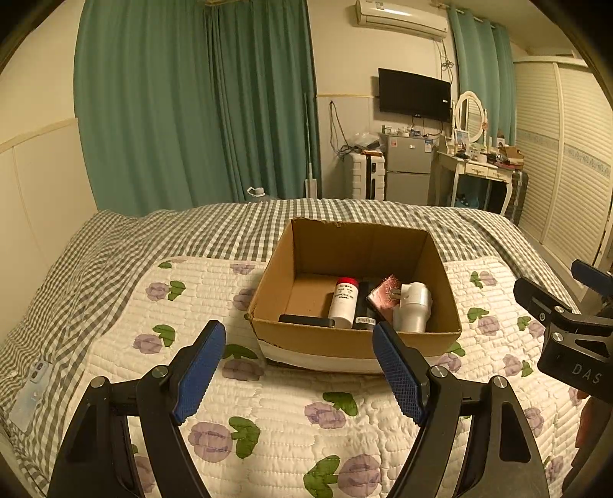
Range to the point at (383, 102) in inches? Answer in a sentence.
I'd say 65.4in.

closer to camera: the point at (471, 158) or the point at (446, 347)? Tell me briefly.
The point at (446, 347), I think.

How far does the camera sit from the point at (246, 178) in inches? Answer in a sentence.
I'd say 89.4in.

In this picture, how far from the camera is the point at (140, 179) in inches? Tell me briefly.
Depth: 40.6in.

